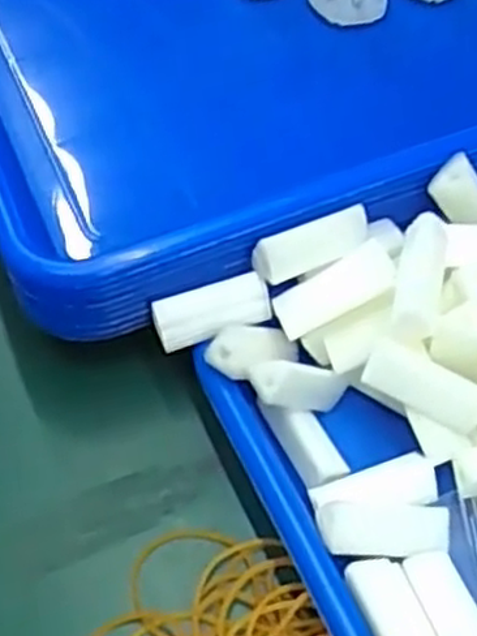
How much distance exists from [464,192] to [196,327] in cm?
12.1

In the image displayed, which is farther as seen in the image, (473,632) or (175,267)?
(175,267)

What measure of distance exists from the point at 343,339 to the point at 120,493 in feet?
0.345

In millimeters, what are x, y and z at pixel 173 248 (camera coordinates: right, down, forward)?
(-24, -26, 328)

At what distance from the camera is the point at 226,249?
1.103ft

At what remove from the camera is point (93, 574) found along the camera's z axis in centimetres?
32.2

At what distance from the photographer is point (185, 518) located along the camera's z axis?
335 millimetres

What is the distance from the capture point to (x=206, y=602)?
12.20 inches

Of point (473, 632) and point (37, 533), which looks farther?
point (37, 533)

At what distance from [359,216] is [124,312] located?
0.099m

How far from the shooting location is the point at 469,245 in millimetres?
343

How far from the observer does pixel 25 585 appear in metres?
0.319

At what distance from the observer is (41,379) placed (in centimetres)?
36.9

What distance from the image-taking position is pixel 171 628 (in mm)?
309

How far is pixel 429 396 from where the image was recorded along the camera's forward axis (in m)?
0.322

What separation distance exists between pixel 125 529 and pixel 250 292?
4.01 inches

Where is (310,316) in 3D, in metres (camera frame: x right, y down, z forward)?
(0.028, -0.001, 0.339)

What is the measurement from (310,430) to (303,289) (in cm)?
5.5

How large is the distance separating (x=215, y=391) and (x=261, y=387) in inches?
0.81

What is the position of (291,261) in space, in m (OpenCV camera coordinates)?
(0.020, -0.022, 0.334)
